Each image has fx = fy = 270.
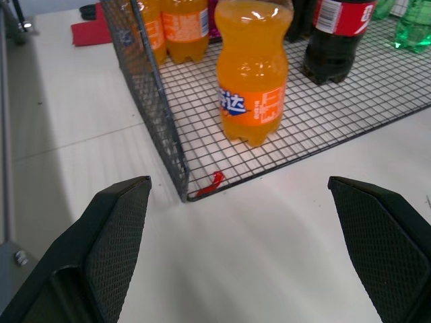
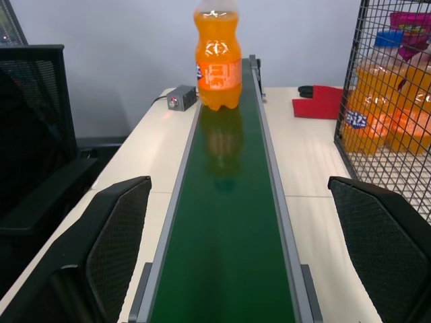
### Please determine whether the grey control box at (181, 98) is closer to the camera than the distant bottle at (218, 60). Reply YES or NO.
NO

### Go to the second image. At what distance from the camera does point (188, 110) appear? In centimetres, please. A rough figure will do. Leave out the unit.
58

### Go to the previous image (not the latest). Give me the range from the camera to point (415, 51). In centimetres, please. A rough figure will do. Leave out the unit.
39

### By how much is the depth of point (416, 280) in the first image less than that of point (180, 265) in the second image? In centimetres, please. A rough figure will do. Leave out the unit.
11

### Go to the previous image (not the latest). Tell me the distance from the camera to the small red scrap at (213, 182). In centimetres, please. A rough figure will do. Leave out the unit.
24

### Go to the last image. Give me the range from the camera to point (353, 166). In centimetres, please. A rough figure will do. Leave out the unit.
36

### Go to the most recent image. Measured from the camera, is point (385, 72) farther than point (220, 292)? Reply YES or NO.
YES

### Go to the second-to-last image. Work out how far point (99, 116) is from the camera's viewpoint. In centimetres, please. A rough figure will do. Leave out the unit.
31

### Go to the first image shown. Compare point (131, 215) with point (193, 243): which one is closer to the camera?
point (131, 215)

